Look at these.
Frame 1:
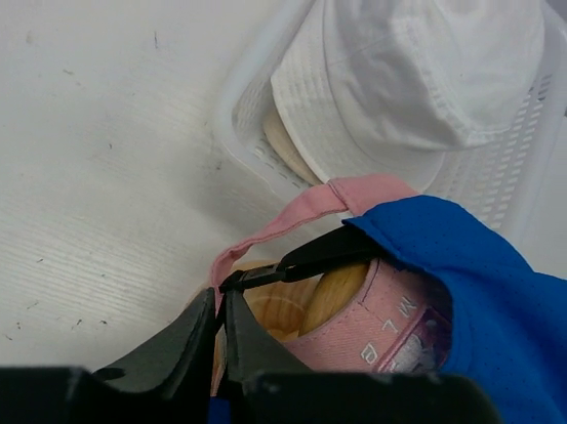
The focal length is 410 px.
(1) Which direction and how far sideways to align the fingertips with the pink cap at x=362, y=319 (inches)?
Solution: right: 1.8
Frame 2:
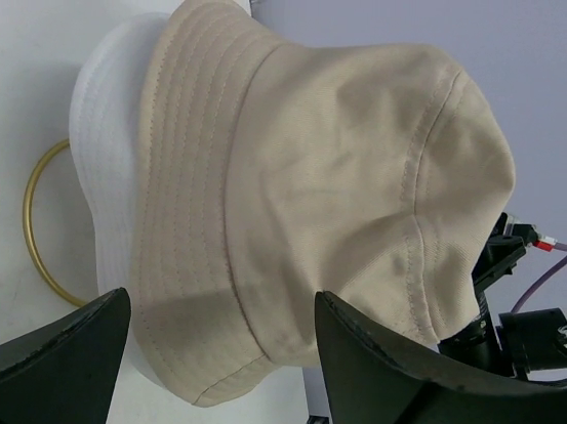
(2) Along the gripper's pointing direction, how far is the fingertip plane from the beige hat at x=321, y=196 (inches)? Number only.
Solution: 1.8
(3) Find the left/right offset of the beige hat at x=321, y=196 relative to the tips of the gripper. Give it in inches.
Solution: right: 1.6
